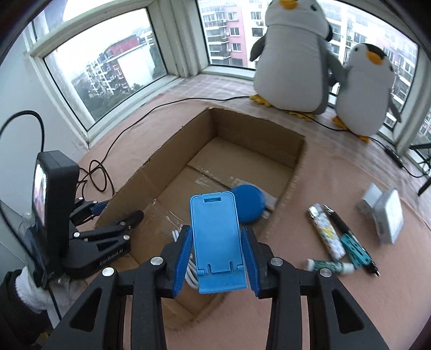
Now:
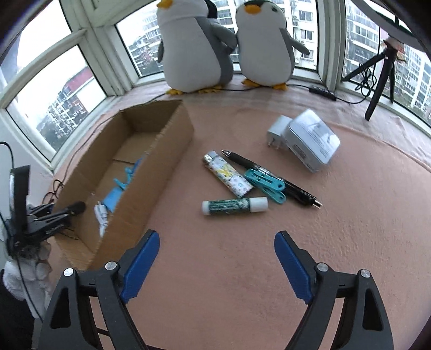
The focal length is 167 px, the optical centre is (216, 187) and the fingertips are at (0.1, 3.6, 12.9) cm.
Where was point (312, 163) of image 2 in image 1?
[385, 239]
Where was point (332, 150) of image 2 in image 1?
[398, 230]
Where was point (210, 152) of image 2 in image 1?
[316, 204]
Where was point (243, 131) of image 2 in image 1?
[337, 184]
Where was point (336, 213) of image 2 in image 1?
[384, 281]
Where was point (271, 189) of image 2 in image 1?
[359, 260]
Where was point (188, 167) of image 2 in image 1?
[290, 212]
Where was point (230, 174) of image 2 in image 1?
[331, 236]
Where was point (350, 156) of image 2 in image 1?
[404, 233]
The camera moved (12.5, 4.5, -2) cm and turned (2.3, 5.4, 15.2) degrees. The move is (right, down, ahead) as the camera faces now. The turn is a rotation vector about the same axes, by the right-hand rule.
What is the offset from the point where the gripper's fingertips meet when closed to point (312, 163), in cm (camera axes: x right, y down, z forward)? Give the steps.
Same point in image 1: (385, 239)
Lens distortion: too large to triangulate
Depth by eye ≈ 17.6 cm
Right of the camera ≈ 11.6 cm
Down from the camera ≈ -2.8 cm
From the fingertips = (right, down, depth) − fingertips = (11.6, -2.8, 17.6) − (0.1, 3.6, 12.9) = (11.5, -6.4, 4.7) cm
Is that point where the fingertips would close? no
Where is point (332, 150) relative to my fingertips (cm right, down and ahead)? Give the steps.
Same point in image 1: (398, 230)
Lens distortion: too large to triangulate
Depth by eye ≈ 17.0 cm
Right of the camera ≈ 14.7 cm
Down from the camera ≈ -4.6 cm
From the fingertips = (right, down, depth) − fingertips = (14.7, -4.6, 17.0) − (0.1, 3.6, 12.9) = (14.6, -8.2, 4.1) cm
Is that point where the fingertips would close? no
